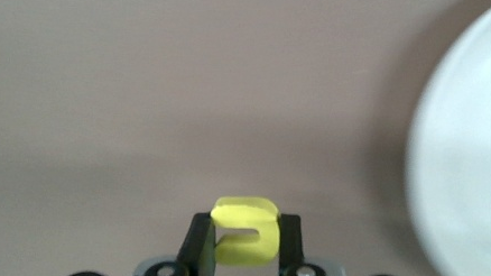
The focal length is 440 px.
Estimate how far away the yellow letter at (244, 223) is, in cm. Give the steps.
Actual span ~ 2.4 cm
Opposite edges: (244, 196), (244, 266)
Span in the image = 266 - 196 = 70 px
Depth = focal length * actual span / span in the image = 440 * 2.4 / 70 = 15.1 cm
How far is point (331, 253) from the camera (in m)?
0.252
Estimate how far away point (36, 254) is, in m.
0.241
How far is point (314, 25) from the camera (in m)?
0.232
